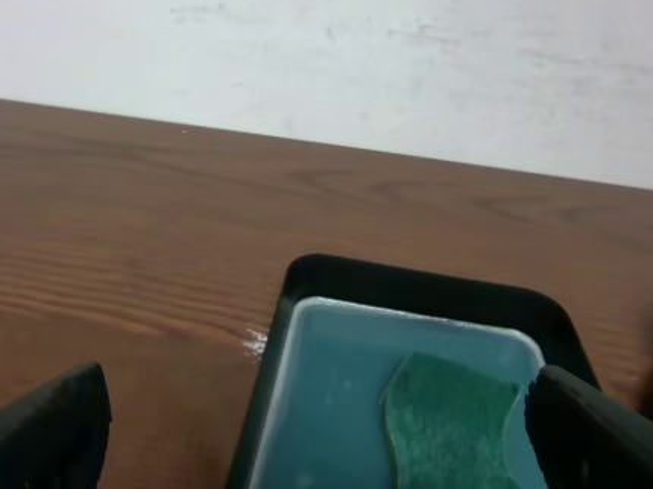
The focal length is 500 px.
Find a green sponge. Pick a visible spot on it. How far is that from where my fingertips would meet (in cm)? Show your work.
Where the fingertips would meet: at (314, 391), depth ~ 9.5 cm
Green sponge: at (448, 404), depth ~ 26.1 cm
Forward = object depth - fingertip depth = 26.1 - 9.5 = 16.6 cm
Right of the fingertips ~ 6.9 cm
Down from the fingertips ~ 6.6 cm
Straight-line distance = sqrt(forward**2 + right**2 + down**2) = sqrt(16.6**2 + 6.9**2 + 6.6**2) = 19.2 cm
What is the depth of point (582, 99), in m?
0.574
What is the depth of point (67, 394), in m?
0.081
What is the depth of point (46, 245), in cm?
37.9
